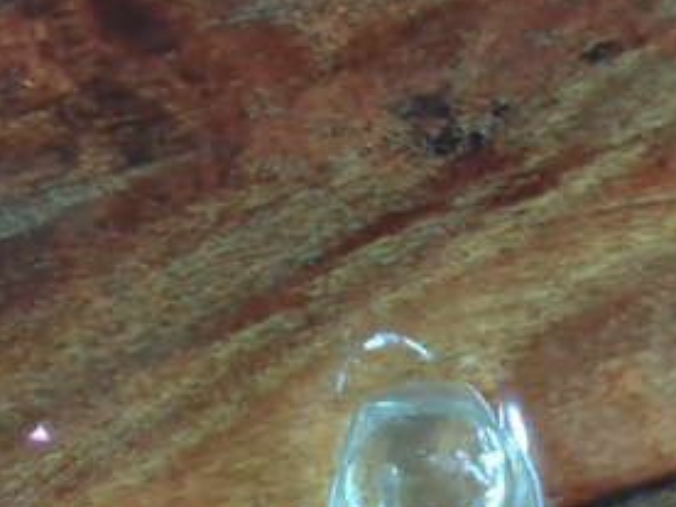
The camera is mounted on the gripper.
What's the range from the camera to the spot at pixel (586, 410)? Round it. -> 22 in
What's the range from the camera to the spot at pixel (562, 138)? Round it. -> 21 in
What's the range from the camera to the spot at pixel (96, 322)? Round it. -> 21 in
What's the range from the camera to the spot at pixel (395, 30)? Round it. -> 21 in
What's the range from the camera to the spot at pixel (231, 295)? Round it. -> 21 in
What's the range from the camera to the spot at pixel (581, 400)? Round it. -> 22 in
what depth is the spot at pixel (478, 13) at
Round it. -> 21 in
